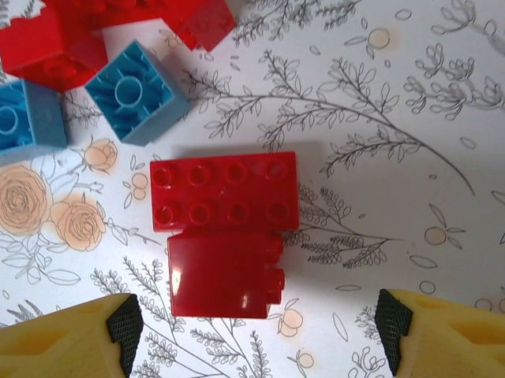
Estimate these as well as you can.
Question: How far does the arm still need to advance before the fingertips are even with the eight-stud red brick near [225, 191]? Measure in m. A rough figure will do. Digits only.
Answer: 0.05

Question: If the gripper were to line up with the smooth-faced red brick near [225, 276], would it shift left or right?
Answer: left

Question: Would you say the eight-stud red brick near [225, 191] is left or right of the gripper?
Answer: left

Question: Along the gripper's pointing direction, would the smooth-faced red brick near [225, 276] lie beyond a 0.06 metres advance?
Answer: no

